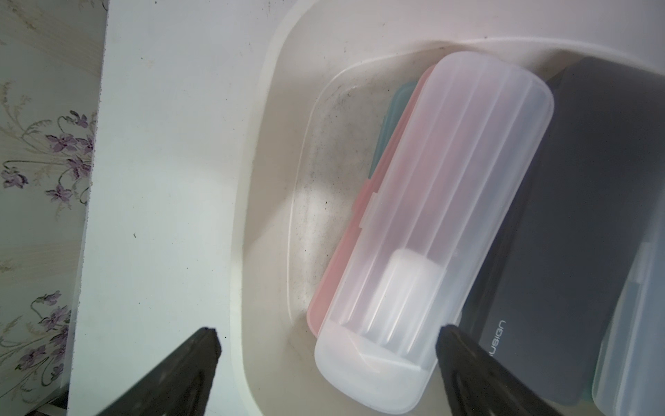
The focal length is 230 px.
> Is the spot at (x=262, y=349) nearer the camera than the spot at (x=200, y=400) is? Return a boolean.
False
> Is the spot at (x=511, y=388) nearer the camera than the spot at (x=192, y=34) is? Return a boolean.
True
> Is the spot at (x=381, y=357) nearer the camera than the spot at (x=84, y=130) is? Return a boolean.
True
